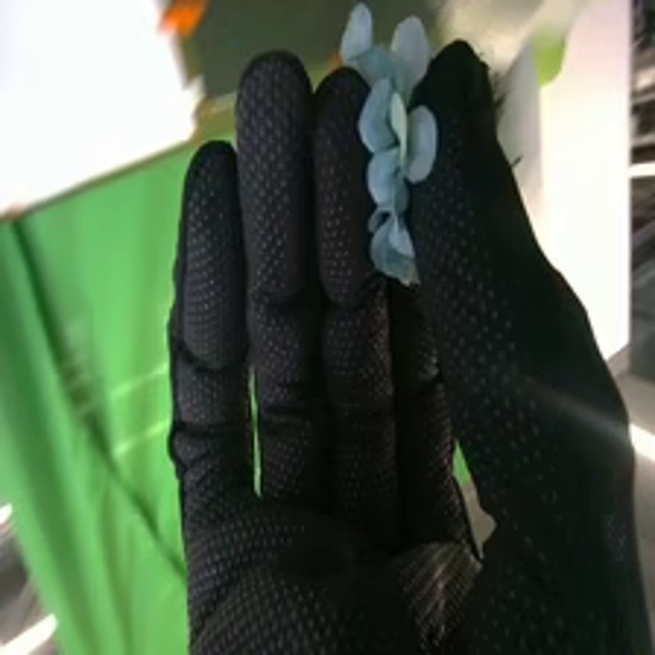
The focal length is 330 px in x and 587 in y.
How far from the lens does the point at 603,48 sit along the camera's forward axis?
2360 mm

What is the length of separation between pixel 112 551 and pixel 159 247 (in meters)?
0.637

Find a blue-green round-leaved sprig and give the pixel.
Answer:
(393, 162)

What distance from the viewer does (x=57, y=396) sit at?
1.077m

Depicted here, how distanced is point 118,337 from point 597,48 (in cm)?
311.0

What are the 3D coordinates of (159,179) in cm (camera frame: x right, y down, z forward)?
(-59.7, -28.5, 114.5)

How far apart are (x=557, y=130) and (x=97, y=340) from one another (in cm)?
272.1

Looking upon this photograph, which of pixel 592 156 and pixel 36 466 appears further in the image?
pixel 592 156

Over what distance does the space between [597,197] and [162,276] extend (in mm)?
2958

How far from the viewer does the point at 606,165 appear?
2489 mm

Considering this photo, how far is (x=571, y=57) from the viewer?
7.333 feet

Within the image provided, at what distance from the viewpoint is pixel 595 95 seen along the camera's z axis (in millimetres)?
2367

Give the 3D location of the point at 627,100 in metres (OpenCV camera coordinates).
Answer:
(2.292, -0.977, 2.536)

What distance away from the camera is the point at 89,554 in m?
1.146

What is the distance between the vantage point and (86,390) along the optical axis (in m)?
1.106

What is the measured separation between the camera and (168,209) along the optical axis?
116.0cm

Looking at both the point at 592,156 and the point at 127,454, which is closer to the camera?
the point at 127,454

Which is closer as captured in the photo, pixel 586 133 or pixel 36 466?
pixel 36 466
